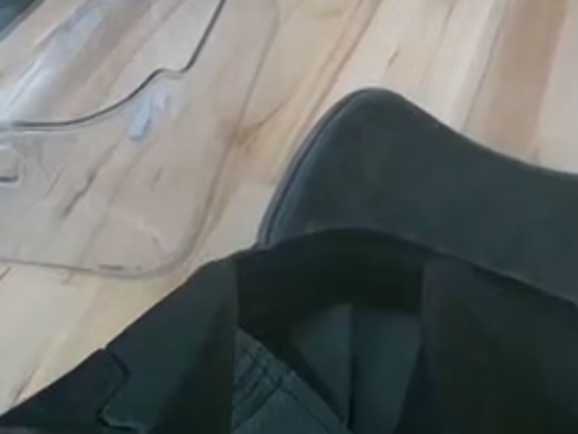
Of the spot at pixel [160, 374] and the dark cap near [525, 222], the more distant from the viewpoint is the dark cap near [525, 222].
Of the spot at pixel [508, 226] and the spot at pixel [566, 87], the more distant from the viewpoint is the spot at pixel [566, 87].
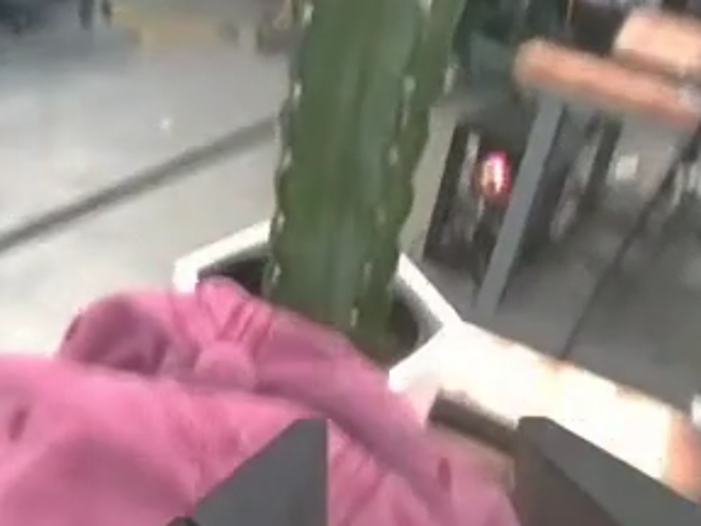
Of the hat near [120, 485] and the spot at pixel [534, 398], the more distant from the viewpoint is the spot at pixel [534, 398].
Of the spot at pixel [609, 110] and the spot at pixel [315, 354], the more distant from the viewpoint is the spot at pixel [609, 110].
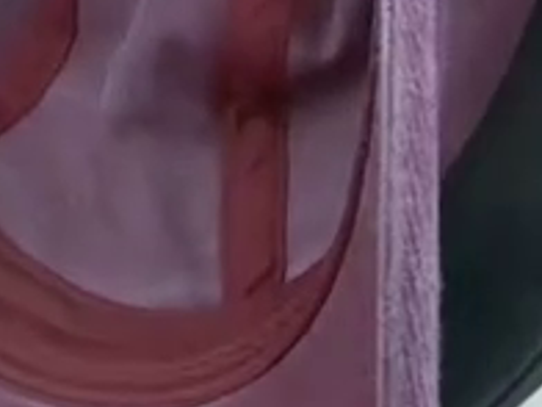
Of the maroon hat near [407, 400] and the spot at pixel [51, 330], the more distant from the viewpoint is the spot at pixel [51, 330].
